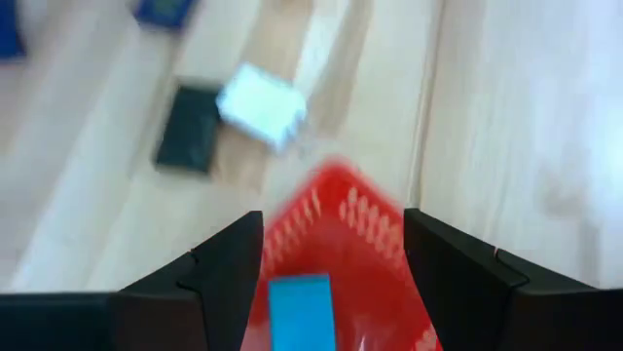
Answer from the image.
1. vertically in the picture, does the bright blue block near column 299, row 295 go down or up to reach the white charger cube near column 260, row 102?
up
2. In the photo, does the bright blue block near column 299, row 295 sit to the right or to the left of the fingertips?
left
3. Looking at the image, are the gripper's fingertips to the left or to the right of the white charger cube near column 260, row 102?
right
